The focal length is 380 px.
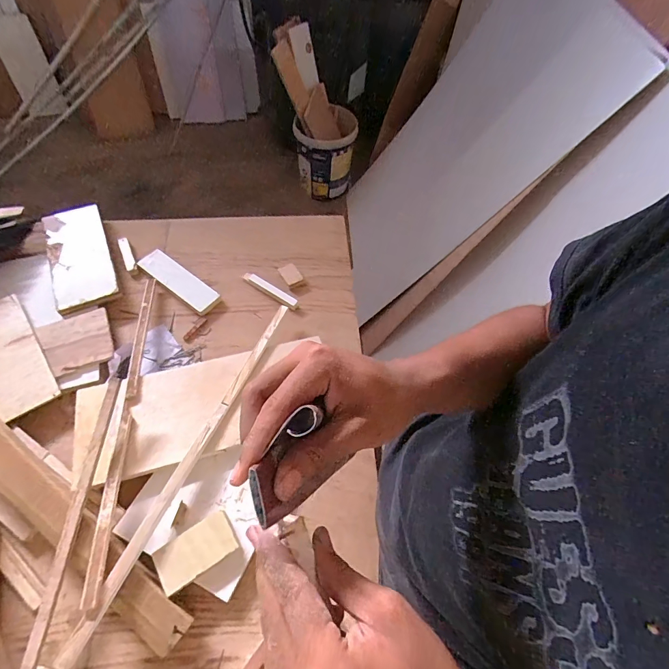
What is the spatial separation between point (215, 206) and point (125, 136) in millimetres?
509

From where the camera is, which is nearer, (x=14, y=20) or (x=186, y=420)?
(x=186, y=420)

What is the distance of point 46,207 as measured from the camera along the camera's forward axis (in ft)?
6.650

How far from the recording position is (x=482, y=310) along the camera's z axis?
1534 mm

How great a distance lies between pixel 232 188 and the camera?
2.047 metres

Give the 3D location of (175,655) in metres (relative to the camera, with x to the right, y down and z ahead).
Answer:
(-0.217, 0.437, 0.520)

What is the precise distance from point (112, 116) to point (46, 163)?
0.445 meters

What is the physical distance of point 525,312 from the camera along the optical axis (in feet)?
1.381

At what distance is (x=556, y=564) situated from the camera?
256 millimetres

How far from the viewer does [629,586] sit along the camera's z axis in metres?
0.198

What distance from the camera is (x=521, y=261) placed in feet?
4.581

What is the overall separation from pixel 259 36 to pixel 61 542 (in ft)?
5.383

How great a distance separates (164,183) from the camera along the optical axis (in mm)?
2036

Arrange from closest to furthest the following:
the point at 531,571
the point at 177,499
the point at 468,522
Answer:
the point at 531,571 → the point at 468,522 → the point at 177,499

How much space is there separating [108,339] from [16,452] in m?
0.230

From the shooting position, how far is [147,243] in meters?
0.854

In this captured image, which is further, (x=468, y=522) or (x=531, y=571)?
(x=468, y=522)

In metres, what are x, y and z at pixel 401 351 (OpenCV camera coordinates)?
(0.294, 0.076, 1.664)

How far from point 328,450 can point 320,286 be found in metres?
0.646

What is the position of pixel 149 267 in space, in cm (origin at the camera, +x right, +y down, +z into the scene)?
(-40.2, -14.4, 82.6)

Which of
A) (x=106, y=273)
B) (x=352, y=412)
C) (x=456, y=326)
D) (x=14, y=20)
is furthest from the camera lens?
(x=14, y=20)

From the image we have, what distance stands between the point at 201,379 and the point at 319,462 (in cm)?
50.2

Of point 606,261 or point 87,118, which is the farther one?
point 87,118
